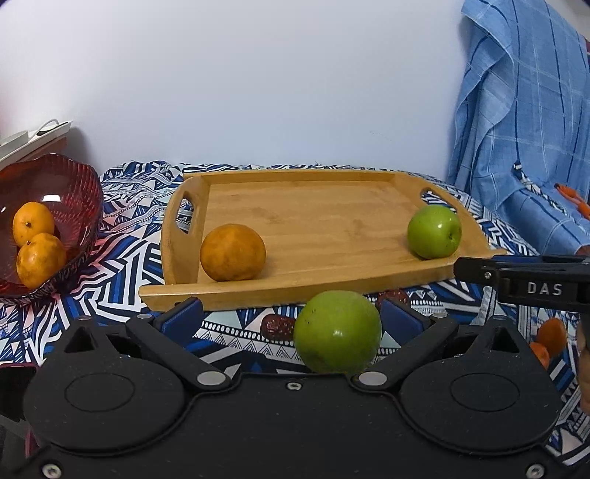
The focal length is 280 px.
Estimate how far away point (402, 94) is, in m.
0.55
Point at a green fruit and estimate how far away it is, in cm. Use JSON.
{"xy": [336, 333], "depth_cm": 14.5}
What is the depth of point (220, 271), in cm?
19.2
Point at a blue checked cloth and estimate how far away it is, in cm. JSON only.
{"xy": [521, 143], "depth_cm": 50.2}
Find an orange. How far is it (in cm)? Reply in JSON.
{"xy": [232, 251], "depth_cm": 19.0}
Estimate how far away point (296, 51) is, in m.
0.47
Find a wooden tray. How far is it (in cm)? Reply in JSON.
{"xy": [330, 228], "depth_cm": 30.6}
